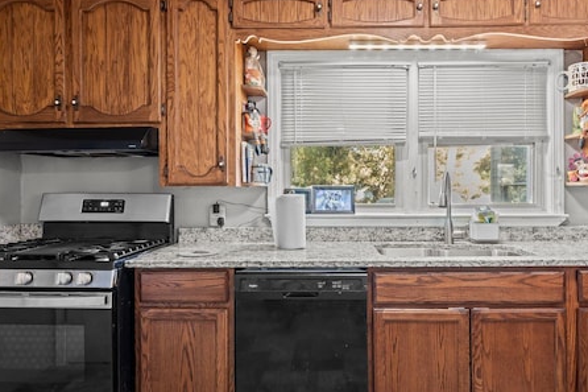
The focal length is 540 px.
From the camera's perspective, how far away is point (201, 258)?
258cm

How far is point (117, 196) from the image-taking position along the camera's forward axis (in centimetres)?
321

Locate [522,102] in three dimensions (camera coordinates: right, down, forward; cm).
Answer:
(136, -56, 313)

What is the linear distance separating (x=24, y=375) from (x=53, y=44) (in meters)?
1.66

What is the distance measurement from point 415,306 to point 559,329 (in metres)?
0.65

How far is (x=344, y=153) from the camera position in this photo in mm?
3262

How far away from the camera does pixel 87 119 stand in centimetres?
290

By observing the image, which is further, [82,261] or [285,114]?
[285,114]

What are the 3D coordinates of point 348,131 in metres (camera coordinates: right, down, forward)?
(0.33, -0.39, 3.23)

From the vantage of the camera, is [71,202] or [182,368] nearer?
[182,368]

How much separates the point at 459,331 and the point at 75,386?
1715 millimetres

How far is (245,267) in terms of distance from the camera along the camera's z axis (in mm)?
2493

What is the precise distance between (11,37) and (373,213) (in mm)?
2207

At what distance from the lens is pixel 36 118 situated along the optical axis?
2927 mm

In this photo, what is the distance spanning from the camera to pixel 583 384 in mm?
2378

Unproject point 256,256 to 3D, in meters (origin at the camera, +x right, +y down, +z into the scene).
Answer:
(-0.18, 0.29, 2.56)

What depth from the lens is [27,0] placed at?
291cm

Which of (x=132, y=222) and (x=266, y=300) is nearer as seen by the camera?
(x=266, y=300)

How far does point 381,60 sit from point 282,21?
69 centimetres

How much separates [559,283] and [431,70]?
1.43 meters

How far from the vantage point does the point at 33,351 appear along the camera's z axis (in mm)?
2430
